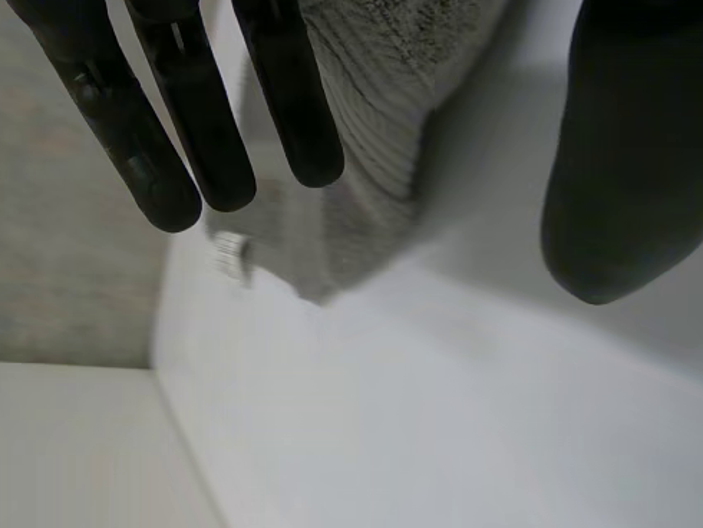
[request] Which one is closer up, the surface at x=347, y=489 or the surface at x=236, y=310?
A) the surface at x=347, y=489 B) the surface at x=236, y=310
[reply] A)
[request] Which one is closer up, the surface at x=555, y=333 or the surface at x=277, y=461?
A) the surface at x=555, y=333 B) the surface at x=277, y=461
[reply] A)
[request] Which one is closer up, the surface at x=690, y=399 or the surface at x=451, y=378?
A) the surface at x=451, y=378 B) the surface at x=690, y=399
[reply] B)
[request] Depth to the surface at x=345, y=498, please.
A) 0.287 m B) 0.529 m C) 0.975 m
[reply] A)
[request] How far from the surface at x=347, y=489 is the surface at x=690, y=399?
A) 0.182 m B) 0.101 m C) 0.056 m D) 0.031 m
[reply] A)
